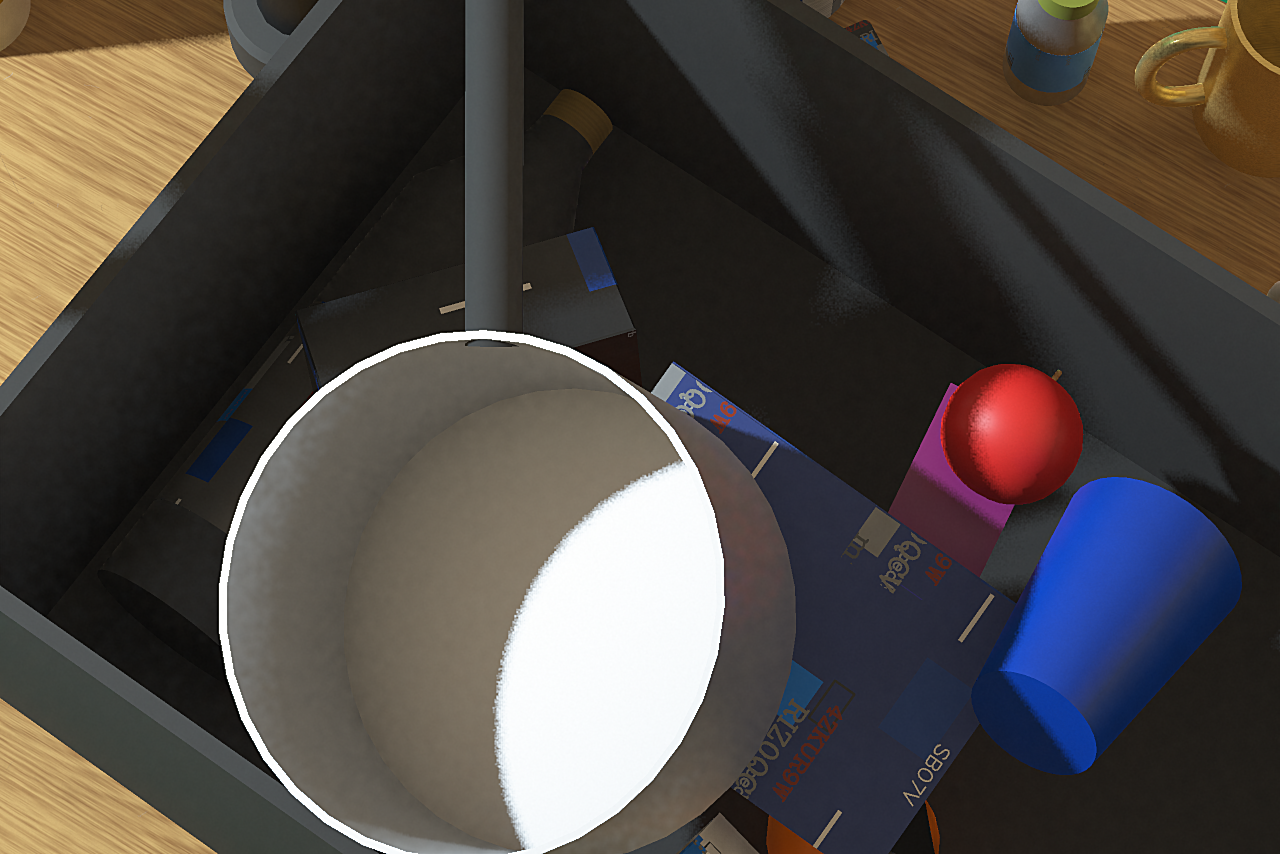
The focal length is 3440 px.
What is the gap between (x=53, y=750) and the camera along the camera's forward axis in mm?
1542

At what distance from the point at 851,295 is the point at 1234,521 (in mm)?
207

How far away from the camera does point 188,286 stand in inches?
57.80

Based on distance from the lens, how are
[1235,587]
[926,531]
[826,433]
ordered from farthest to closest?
[826,433] > [926,531] > [1235,587]

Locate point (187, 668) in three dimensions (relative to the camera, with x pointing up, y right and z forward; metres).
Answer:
(-0.109, -0.205, 1.553)

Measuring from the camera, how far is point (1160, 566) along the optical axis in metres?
1.339

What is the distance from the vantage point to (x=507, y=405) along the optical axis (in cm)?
140.1

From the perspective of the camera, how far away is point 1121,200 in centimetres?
164.3

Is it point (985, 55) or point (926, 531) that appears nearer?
point (926, 531)

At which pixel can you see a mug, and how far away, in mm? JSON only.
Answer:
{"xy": [1228, 85], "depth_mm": 1594}

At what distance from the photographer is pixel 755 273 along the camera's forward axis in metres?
1.624

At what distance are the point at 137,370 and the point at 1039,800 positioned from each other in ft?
1.455

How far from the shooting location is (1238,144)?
162.7 cm

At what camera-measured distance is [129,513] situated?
1578 millimetres

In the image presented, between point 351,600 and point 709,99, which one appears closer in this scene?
point 351,600

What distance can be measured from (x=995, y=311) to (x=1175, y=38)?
0.506 ft

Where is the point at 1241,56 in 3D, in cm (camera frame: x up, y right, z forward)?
(16.9, 27.4, 156.4)

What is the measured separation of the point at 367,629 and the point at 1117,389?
36.5cm
